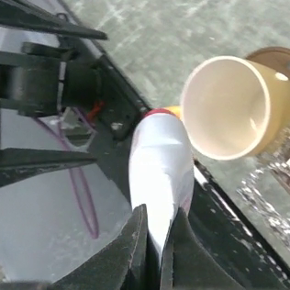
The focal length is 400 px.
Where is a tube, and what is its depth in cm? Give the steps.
Location: (161, 174)
Edges: (130, 185), (193, 185)
Size in the image = 193 − 130 = 63 px
Real size ≈ 2.6 cm
Distance = focal length × real size / size in the image = 400 × 2.6 / 63 = 16.5 cm
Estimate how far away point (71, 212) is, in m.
0.649
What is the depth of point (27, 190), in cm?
72.4
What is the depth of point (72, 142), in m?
0.620
